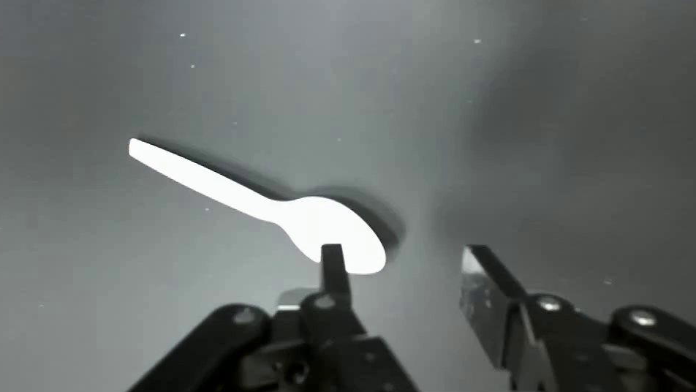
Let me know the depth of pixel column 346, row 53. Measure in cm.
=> 23.5
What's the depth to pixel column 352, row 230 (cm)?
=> 24.4
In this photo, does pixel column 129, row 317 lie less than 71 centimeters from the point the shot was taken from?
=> Yes
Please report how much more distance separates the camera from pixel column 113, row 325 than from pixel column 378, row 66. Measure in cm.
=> 7.4
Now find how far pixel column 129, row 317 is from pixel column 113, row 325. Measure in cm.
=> 1.5
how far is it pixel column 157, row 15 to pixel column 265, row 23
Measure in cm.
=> 5.8
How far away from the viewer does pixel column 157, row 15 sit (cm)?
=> 25.7
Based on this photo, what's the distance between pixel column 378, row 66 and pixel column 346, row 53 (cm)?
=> 1.5
